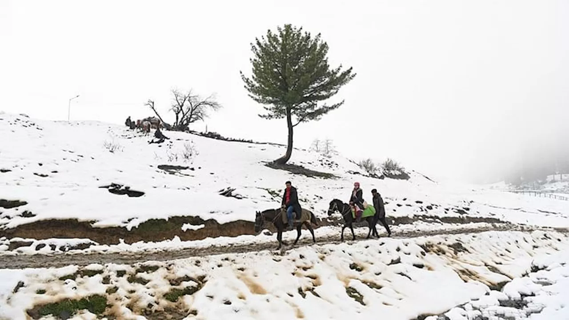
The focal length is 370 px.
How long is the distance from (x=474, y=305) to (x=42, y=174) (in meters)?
18.3

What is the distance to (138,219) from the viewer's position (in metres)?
13.5

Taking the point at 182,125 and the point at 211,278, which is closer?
the point at 211,278

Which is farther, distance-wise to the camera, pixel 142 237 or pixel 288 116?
pixel 288 116

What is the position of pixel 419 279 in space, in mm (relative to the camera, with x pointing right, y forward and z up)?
(4192, 11602, -3709)

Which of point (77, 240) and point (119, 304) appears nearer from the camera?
point (119, 304)

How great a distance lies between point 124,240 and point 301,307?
7046mm

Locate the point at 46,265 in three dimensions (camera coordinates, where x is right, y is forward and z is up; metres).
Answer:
(-5.83, 9.13, -2.58)

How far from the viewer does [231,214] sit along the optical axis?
1565 cm

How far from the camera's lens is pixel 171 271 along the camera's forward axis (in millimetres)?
9273

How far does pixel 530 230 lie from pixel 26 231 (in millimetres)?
25489

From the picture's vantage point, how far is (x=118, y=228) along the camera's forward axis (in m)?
12.9

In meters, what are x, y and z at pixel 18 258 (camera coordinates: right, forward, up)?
(-7.14, 10.02, -2.64)

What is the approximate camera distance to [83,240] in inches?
473

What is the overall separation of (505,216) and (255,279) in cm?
2521

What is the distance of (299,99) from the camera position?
91.8 ft

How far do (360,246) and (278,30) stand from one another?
21.4 metres

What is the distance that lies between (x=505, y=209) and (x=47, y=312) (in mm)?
33552

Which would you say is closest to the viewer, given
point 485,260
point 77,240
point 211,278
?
point 211,278

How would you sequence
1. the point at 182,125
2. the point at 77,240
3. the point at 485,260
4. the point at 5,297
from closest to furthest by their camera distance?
the point at 5,297 → the point at 77,240 → the point at 485,260 → the point at 182,125

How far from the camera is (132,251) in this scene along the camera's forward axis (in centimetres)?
1149

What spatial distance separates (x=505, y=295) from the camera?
1080 centimetres

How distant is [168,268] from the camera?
30.8ft
